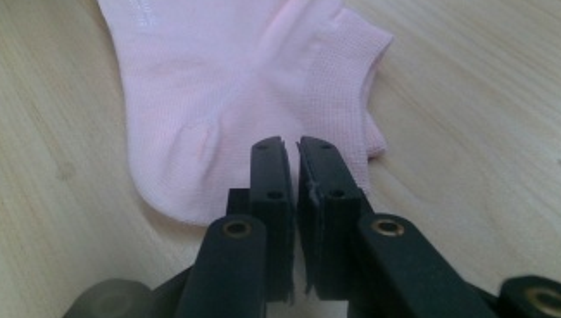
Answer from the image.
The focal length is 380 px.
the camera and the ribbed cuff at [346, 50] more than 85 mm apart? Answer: Yes.
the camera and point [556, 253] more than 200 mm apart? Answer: No.
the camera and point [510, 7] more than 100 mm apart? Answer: Yes.
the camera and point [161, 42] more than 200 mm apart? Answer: No.
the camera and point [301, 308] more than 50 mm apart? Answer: Yes.
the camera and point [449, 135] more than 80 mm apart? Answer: Yes.
